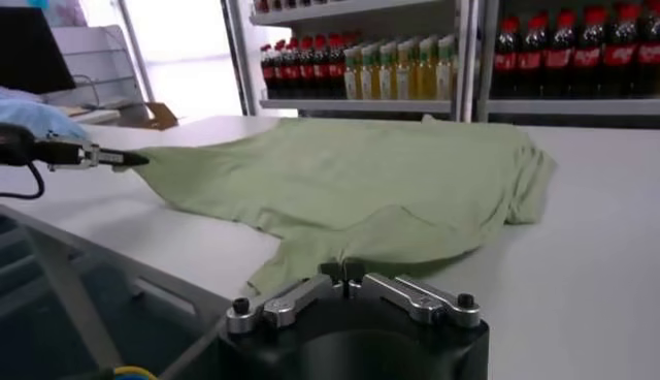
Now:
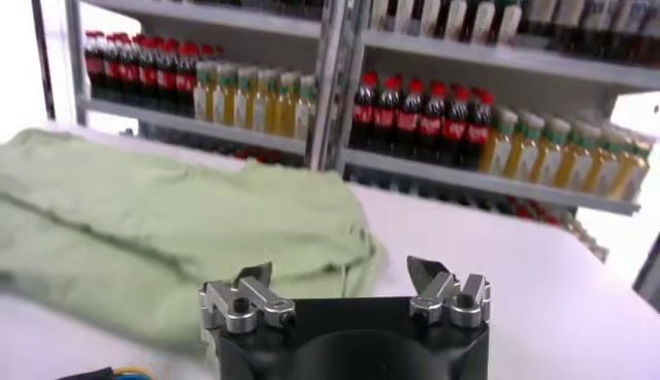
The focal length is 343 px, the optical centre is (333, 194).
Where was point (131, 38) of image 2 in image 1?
[289, 44]
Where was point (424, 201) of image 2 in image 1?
[583, 130]
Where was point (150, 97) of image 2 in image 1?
[310, 89]
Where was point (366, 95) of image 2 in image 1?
[507, 41]
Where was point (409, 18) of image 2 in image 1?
out of view
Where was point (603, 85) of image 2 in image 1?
out of view
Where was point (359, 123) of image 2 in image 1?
[502, 71]
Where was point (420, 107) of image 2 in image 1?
[572, 40]
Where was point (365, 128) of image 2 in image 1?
[509, 75]
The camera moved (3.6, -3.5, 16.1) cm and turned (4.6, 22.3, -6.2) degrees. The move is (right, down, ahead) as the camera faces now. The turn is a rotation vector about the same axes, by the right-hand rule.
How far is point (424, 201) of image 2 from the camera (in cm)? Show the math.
In image 1: (583, 130)
Lens distortion: small
Corrected for the turn = (583, 130) rotated by (-4.6, -22.3, 6.2) degrees = (419, 183)
Shift in y = 183 - 201 = -18 px
Pixels from centre = 183 - 194 = -11 px
Depth = (focal length · move down - pixels from centre · move ahead) / shift = (343 · (-3.5) - (-11) · 16.1) / (-18) = (-1200.5 - (-177.1)) / (-18) = -1023.4 / (-18) = 56.9 cm
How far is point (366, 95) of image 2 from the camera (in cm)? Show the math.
In image 1: (507, 41)
Lens distortion: small
Corrected for the turn = (507, 41) rotated by (-4.6, -22.3, 6.2) degrees = (370, 98)
Shift in x = 370 - 366 = 4 px, too small to triangulate
Estimated depth ≈ 104.0 cm
